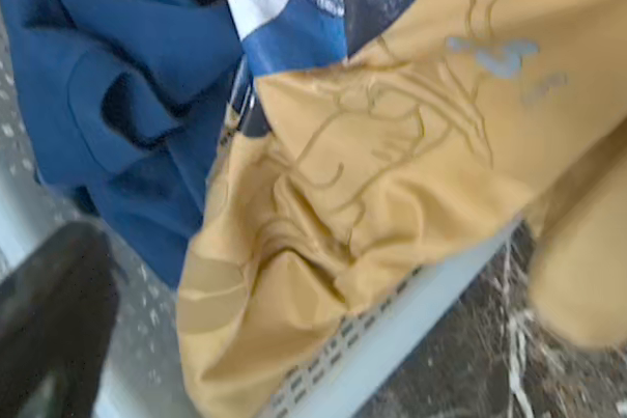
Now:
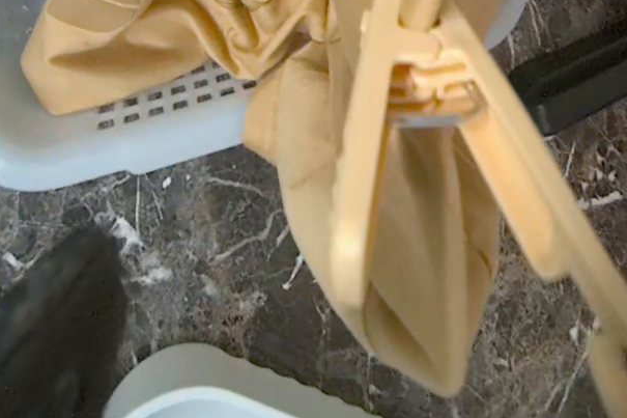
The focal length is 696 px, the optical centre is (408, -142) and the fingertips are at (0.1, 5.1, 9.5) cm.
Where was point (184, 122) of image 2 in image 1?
[347, 371]
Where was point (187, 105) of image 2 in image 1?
[342, 355]
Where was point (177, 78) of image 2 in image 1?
[327, 340]
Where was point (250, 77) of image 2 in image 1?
[380, 296]
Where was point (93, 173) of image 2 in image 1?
out of view
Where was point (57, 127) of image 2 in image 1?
out of view
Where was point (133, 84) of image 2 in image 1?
[288, 366]
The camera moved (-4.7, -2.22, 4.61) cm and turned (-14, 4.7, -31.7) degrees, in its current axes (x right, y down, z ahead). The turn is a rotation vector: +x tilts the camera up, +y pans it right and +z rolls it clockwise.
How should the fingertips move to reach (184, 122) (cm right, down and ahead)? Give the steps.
Same point in image 1: (347, 371)
Lens distortion: small, but non-square pixels can throw off triangulation
Estimated depth: about 30.0 cm
Right of the camera: about -9.7 cm
Down from the camera: about 10.6 cm
Offset = (right, down, depth) - fingertips = (-9.7, 10.6, 30.0) - (0.1, 5.1, 9.5) = (-9.8, 5.5, 20.5) cm
Between the fingers? no
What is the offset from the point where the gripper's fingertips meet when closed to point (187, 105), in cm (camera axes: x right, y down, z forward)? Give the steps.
Same point in image 1: (342, 355)
Lens distortion: small, but non-square pixels can throw off triangulation
Estimated depth: about 31.8 cm
Right of the camera: about -10.2 cm
Down from the camera: about 10.5 cm
Offset = (right, down, depth) - fingertips = (-10.2, 10.5, 31.8) - (0.1, 5.1, 9.5) = (-10.3, 5.4, 22.3) cm
Between the fingers? no
